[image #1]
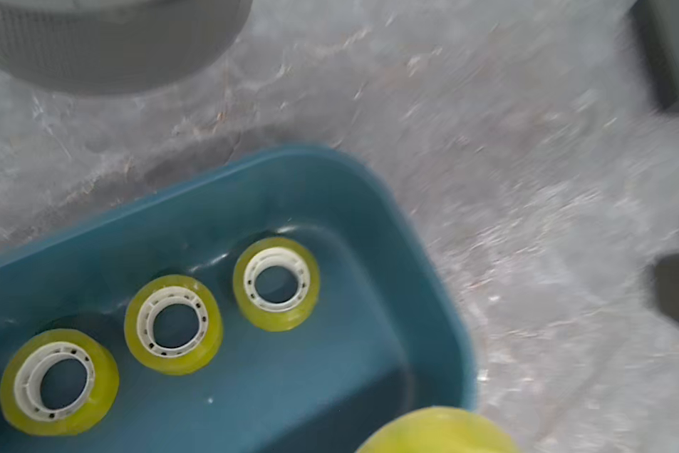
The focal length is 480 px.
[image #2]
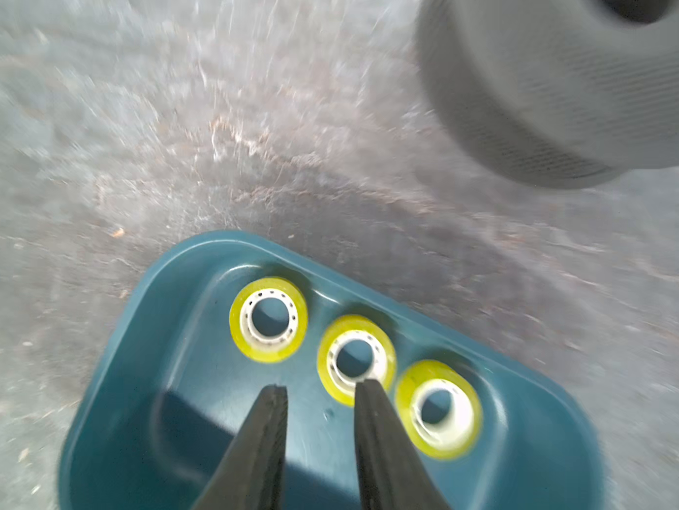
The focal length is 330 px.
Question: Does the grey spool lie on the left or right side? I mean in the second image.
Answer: right

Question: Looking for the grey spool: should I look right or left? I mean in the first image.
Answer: left

